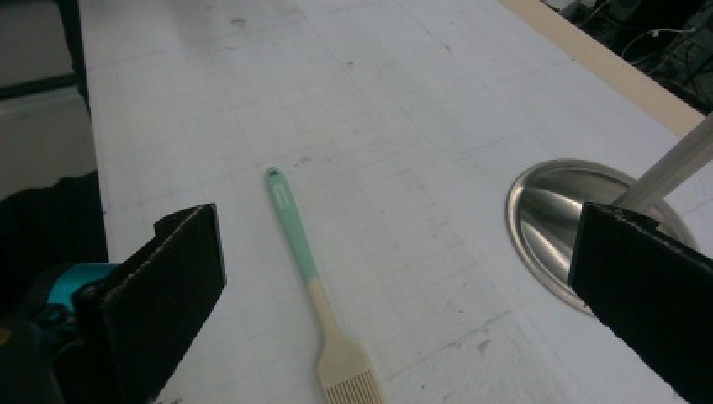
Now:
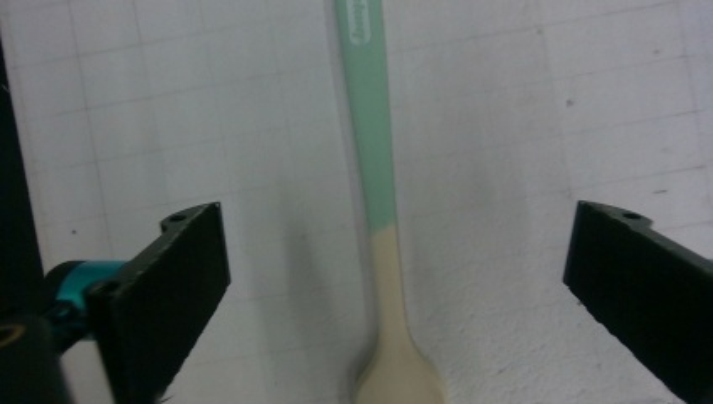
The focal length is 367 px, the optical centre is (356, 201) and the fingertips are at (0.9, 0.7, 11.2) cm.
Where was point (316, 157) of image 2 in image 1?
[273, 259]
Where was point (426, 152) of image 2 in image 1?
[325, 244]
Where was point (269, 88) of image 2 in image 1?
[246, 236]
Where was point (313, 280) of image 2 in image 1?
[281, 318]
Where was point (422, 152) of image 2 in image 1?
[324, 245]
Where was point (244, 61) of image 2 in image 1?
[232, 227]
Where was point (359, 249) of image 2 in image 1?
[303, 295]
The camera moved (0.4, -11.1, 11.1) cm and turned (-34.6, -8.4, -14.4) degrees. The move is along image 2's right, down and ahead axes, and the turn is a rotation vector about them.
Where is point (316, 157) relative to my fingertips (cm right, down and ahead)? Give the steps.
Same point in image 1: (273, 259)
Lens distortion: small
With the camera's turn undone = (273, 259) rotated by (34.6, 8.4, 14.4) degrees = (341, 10)
Disparity in y = 10 − 157 = -147 px
Pixels from centre = 10 − 201 = -191 px
Depth = (focal length × move down − pixels from centre × move ahead) ÷ disparity = (367 × (-11.1) − (-191) × 11.1) ÷ (-147) = (-4073.7 − (-2120.1)) ÷ (-147) = -1953.6 ÷ (-147) = 13.3 cm
Right of the camera = (x − centre x) × depth ÷ focal length = (316 − 356) × 13.3 ÷ 367 = -1.4 cm
Down from the camera = (y − centre y) × depth ÷ focal length = (157 − 201) × 13.3 ÷ 367 = -1.6 cm
From the fingertips = (right, down, depth) − fingertips = (-1.4, -1.6, 13.3) − (0.9, 0.7, 11.2) = (-2.3, -2.3, 2.1) cm
Is that point where the fingertips would close? no
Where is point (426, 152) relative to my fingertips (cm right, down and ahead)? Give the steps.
Same point in image 1: (325, 244)
Lens distortion: small
With the camera's turn undone = (325, 244) rotated by (34.6, 8.4, 14.4) degrees = (400, 6)
Disparity in y = 6 − 152 = -146 px
Pixels from centre = 6 − 201 = -195 px
Depth = (focal length × move down − pixels from centre × move ahead) ÷ disparity = (367 × (-11.1) − (-195) × 11.1) ÷ (-146) = (-4073.7 − (-2164.5)) ÷ (-146) = -1909.2 ÷ (-146) = 13.1 cm
Right of the camera = (x − centre x) × depth ÷ focal length = (426 − 356) × 13.1 ÷ 367 = 2.5 cm
Down from the camera = (y − centre y) × depth ÷ focal length = (152 − 201) × 13.1 ÷ 367 = -1.7 cm
From the fingertips = (right, down, depth) − fingertips = (2.5, -1.7, 13.1) − (0.9, 0.7, 11.2) = (1.6, -2.4, 1.9) cm
Is that point where the fingertips would close? no
